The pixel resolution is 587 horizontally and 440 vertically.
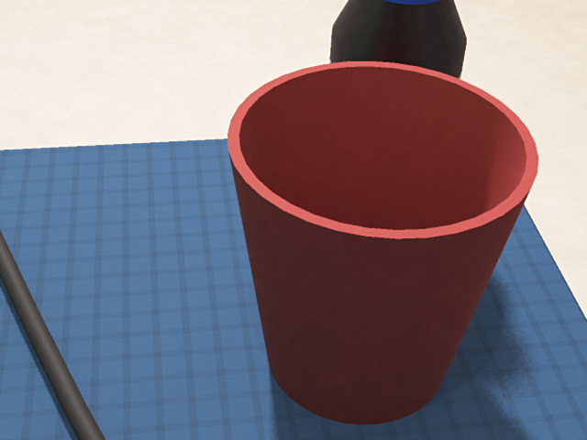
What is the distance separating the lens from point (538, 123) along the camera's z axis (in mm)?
1945

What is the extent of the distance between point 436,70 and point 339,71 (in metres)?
0.042

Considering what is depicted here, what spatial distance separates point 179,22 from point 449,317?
2.086 meters

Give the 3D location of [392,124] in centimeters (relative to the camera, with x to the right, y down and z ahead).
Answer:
(2.9, -2.9, 27.3)

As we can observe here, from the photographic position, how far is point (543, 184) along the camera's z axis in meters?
1.775

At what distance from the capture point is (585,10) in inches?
93.35

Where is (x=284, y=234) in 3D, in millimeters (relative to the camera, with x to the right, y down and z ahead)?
(-2, 3, 218)

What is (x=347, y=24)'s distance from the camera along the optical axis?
295 mm

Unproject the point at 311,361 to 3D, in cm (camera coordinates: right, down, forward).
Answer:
(0.5, 3.9, 24.9)

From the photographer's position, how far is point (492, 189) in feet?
0.834

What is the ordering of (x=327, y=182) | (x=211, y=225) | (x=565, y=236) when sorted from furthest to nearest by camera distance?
(x=565, y=236), (x=211, y=225), (x=327, y=182)

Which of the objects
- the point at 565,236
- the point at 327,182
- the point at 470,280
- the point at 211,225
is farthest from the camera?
the point at 565,236

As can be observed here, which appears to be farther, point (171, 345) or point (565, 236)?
point (565, 236)

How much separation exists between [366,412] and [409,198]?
0.067m

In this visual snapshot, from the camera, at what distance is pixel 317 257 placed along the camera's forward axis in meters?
0.216

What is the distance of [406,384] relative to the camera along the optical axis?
0.832 feet

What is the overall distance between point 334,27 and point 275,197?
0.107 metres

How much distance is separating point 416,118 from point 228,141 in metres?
0.065

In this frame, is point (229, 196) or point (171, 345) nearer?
point (171, 345)

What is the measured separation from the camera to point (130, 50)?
2.118 meters

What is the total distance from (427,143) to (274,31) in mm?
1995

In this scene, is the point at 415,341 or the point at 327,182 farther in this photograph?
the point at 327,182

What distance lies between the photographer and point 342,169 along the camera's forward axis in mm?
281
